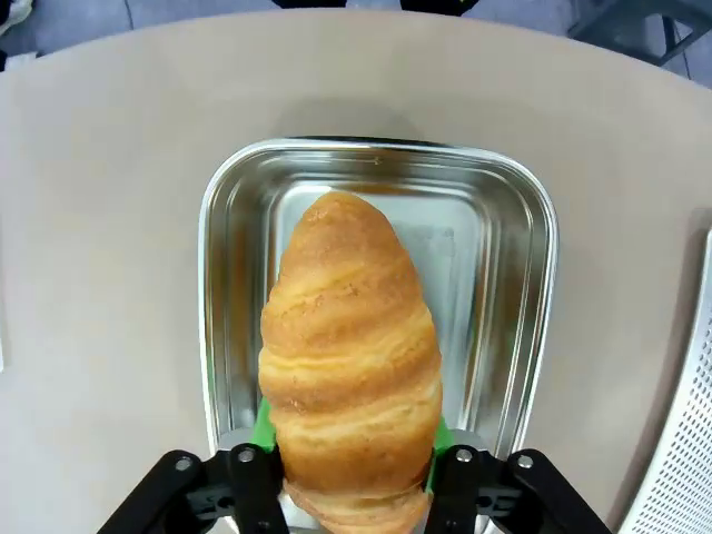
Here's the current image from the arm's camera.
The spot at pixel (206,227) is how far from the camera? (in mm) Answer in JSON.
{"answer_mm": 138}

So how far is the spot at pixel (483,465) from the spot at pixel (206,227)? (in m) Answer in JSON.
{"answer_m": 0.118}

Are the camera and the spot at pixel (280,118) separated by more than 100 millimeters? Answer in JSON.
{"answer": true}

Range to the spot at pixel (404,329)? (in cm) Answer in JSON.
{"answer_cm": 9.8}

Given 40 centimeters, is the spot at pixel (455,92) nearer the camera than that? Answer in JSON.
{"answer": true}

